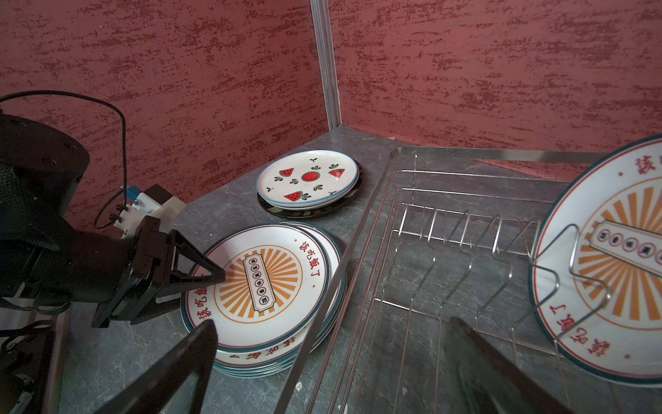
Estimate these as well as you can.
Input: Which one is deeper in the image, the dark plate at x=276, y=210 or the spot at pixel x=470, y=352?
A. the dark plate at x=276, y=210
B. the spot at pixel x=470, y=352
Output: A
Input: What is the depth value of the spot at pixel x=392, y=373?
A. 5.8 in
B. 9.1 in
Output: B
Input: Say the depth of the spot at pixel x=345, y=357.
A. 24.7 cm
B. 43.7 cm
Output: A
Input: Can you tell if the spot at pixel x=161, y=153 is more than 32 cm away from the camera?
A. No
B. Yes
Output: B
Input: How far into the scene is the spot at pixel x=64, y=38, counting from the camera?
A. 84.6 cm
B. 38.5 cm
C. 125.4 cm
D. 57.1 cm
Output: B
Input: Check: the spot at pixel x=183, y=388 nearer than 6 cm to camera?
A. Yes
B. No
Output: B
